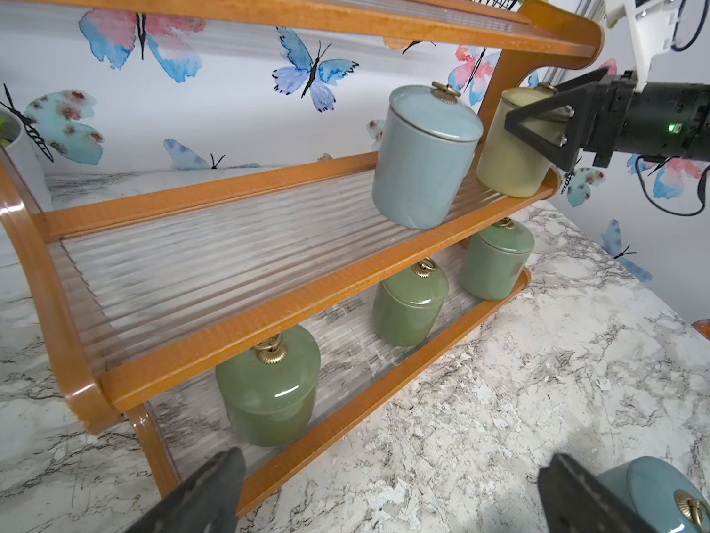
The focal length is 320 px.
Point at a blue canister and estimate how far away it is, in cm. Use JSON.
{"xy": [433, 129], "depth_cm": 22.9}
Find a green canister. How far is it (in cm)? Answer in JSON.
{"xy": [267, 380], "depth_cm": 22.1}
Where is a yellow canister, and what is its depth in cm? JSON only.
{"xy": [512, 168], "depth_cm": 34.4}
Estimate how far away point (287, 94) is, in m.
0.506
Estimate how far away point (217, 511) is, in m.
0.080
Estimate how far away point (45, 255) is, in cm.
15.7
